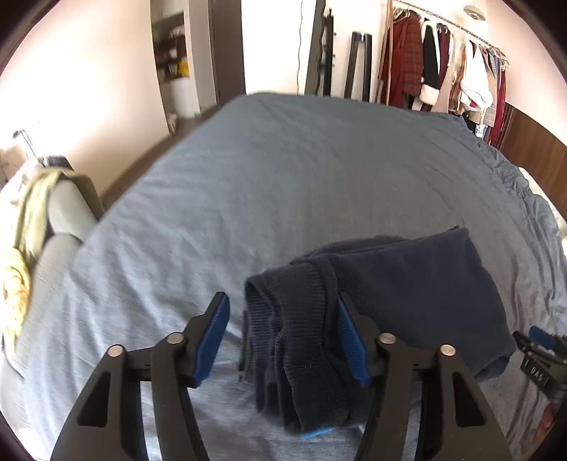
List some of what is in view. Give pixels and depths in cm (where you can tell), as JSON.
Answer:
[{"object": "folded dark navy pants", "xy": [407, 294], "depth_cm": 12.7}, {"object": "grey-blue bed sheet", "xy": [283, 170], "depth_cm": 48.1}, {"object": "clothes rack", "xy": [442, 71]}]

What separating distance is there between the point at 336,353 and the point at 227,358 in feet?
0.59

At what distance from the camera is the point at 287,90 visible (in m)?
1.39

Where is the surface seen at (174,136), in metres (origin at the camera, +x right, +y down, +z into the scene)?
(-1.226, -1.187, 2.053)

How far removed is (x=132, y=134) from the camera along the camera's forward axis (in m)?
1.50

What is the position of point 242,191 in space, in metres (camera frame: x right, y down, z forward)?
(-0.081, -0.100, 0.426)

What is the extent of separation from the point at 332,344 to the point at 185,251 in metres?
0.29

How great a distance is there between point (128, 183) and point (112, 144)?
407 millimetres

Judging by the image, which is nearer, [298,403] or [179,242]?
[298,403]

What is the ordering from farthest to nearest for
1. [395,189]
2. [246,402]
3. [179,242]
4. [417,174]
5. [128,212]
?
[417,174] > [395,189] > [128,212] > [179,242] > [246,402]

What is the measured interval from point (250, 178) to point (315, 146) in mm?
240

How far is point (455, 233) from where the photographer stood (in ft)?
0.55

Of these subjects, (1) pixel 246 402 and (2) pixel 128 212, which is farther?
(2) pixel 128 212

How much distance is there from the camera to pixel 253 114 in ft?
2.62

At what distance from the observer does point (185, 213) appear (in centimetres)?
38.6

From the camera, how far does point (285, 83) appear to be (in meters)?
1.35

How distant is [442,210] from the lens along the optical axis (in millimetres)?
400

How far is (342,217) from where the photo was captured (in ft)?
1.23
